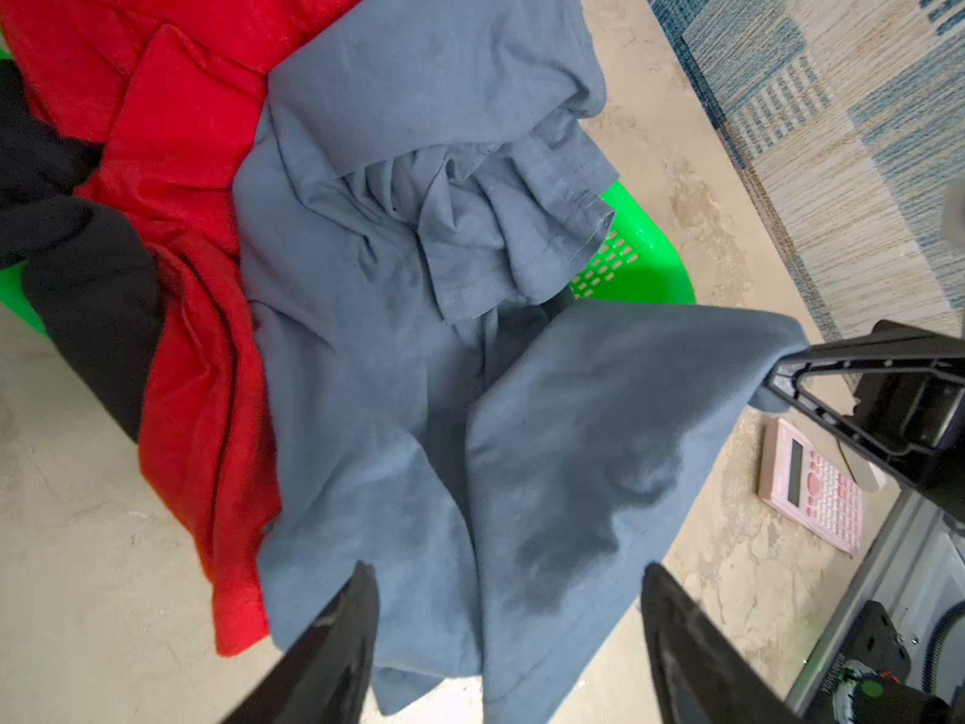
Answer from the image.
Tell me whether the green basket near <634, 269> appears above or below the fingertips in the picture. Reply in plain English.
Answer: The green basket near <634, 269> appears above the fingertips in the picture.
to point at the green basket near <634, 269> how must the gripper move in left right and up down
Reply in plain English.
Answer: Lining the jaws up with the green basket near <634, 269> requires a translation of 93 millimeters to the right and 7 millimeters up.
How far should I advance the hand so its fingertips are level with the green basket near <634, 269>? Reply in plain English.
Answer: The fingertips would draw level with the green basket near <634, 269> after a forward move of 220 millimeters.
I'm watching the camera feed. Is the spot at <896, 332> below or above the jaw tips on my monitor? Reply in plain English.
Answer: In the picture, the spot at <896, 332> is above the jaw tips.
